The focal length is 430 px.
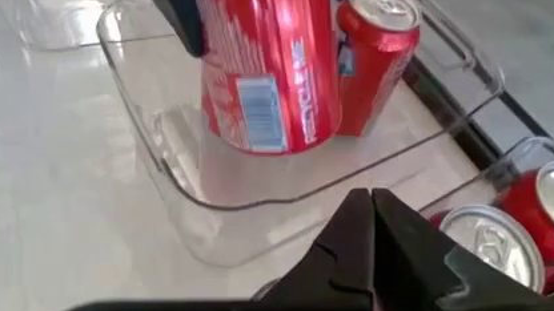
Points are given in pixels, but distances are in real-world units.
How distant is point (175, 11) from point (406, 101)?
0.309 m

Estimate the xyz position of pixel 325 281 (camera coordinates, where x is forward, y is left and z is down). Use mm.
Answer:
(63, -7, 18)

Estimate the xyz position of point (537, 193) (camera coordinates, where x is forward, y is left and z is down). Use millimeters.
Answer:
(228, -147, 22)

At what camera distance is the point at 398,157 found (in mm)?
392

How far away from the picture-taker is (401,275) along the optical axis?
0.250ft

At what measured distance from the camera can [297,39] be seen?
19.5 centimetres

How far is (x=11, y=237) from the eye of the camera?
305mm

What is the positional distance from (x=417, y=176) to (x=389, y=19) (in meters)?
0.150

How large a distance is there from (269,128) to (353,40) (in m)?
0.127

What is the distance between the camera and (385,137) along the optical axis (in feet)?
1.323

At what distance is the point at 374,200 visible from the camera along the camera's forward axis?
0.097 meters

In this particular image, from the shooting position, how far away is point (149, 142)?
0.361m

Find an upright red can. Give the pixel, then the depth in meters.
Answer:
(373,49), 0.305 meters

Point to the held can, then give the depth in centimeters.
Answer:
(263,29), 18.6 centimeters

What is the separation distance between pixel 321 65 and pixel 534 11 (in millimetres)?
2627

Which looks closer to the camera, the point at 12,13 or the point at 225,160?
the point at 225,160

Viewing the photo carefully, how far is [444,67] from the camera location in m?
0.453

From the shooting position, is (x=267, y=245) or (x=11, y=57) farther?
(x=11, y=57)

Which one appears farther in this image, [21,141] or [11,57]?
[11,57]
